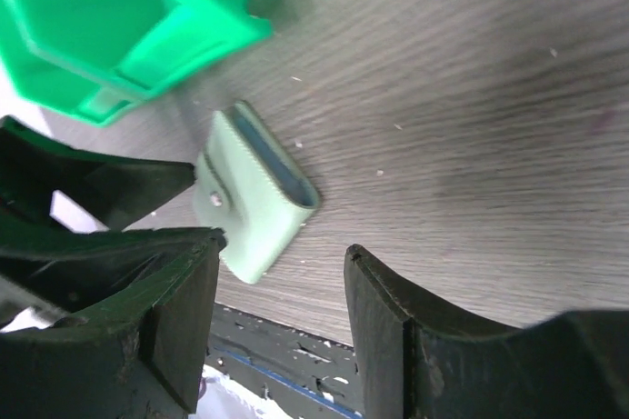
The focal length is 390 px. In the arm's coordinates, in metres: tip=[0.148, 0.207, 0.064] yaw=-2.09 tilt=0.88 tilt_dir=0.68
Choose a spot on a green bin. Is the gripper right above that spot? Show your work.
Green bin: at (101, 42)
Spot straight below the gripper: (371, 200)
Error right in the picture ≈ -0.147 m
Error up in the picture ≈ 0.054 m
Picture right, in the arm's axes = (cos(yaw), sin(yaw)) = (cos(-2.09), sin(-2.09)) = (-0.496, -0.868)
Picture up, in the arm's axes = (-sin(yaw), cos(yaw)) = (0.868, -0.496)
Move = error right × picture right + error up × picture up = -0.147 × (-0.496, -0.868) + 0.054 × (0.868, -0.496) = (0.120, 0.101) m
Goal = tip + move = (0.148, 0.207) + (0.120, 0.101) = (0.268, 0.308) m
Length of the move = √(0.120² + 0.101²) = 0.157 m
Lined up (within 0.02 m)? 0.157 ≥ 0.02, so no
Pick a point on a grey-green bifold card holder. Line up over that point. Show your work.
Grey-green bifold card holder: at (256, 196)
Spot straight below the gripper: (371, 200)
Error right in the picture ≈ -0.060 m
Error up in the picture ≈ -0.018 m
Picture right, in the arm's axes = (cos(yaw), sin(yaw)) = (cos(-2.09), sin(-2.09)) = (-0.496, -0.868)
Picture up, in the arm's axes = (-sin(yaw), cos(yaw)) = (0.868, -0.496)
Move = error right × picture right + error up × picture up = -0.060 × (-0.496, -0.868) + (-0.018) × (0.868, -0.496) = (0.014, 0.061) m
Goal = tip + move = (0.148, 0.207) + (0.014, 0.061) = (0.162, 0.268) m
Length of the move = √(0.014² + 0.061²) = 0.063 m
Lined up before moving (within 0.02 m)? 0.063 ≥ 0.02, so no
